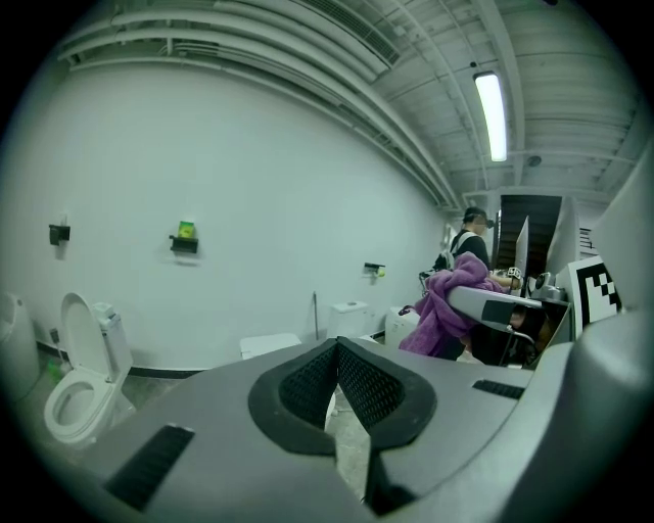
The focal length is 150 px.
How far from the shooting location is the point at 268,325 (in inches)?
48.54

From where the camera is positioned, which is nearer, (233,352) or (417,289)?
(233,352)

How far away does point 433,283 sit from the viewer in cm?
18.1

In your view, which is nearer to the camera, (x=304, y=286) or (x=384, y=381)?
(x=384, y=381)

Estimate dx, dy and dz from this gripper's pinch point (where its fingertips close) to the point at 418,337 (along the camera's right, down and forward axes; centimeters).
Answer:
(10.7, 4.8, 6.6)

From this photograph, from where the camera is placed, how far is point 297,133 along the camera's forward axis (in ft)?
3.762

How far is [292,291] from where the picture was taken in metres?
1.334

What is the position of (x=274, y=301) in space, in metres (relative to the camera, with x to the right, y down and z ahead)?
(-0.477, 0.348, 1.245)

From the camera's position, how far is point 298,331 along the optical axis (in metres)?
1.419

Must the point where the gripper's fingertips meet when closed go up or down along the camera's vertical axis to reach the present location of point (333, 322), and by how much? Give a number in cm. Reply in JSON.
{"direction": "down", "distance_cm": 46.2}

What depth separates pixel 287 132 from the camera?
3.591 feet

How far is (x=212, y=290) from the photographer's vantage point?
0.950 m

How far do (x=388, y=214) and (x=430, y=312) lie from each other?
2055 millimetres

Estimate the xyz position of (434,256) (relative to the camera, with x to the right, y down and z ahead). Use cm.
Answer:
(244.5, -9.3, 325.4)

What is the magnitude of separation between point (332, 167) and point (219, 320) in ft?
5.540

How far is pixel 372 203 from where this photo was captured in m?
1.782

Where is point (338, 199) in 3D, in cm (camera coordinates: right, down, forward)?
(7.9, -61.5, 149.3)

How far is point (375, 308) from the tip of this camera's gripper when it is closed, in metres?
2.155

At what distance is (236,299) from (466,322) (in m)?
1.296

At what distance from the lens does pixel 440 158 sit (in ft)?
6.574

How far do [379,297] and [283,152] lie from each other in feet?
6.699

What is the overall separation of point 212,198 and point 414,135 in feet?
6.847

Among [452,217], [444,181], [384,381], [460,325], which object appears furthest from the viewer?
[452,217]

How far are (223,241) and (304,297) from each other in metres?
0.831

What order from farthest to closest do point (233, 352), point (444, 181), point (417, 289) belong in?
point (417, 289)
point (444, 181)
point (233, 352)

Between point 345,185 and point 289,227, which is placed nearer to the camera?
point 289,227

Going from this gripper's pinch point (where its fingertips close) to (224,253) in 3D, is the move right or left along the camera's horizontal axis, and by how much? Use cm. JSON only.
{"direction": "left", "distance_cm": 76.8}
